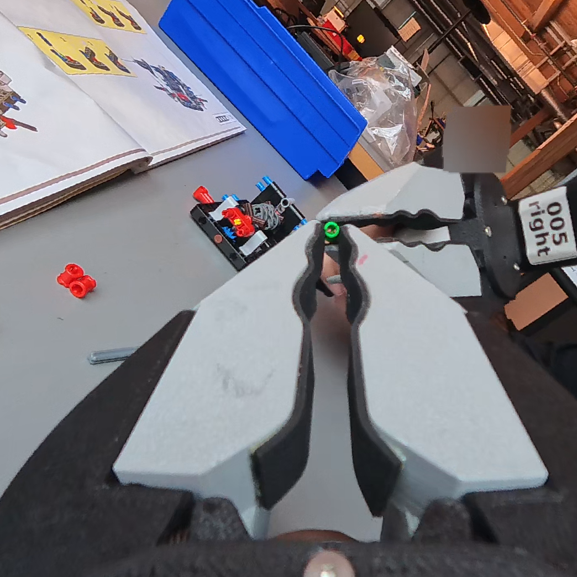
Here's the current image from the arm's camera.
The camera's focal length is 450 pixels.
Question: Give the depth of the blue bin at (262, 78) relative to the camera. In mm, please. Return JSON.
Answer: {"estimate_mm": 550}

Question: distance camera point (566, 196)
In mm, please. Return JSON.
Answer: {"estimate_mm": 222}

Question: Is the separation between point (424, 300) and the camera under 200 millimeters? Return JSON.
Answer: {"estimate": true}

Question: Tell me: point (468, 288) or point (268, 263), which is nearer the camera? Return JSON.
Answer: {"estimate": "point (268, 263)"}

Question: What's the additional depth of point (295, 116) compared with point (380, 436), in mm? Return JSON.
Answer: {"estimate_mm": 491}

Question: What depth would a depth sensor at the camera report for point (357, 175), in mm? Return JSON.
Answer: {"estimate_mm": 775}

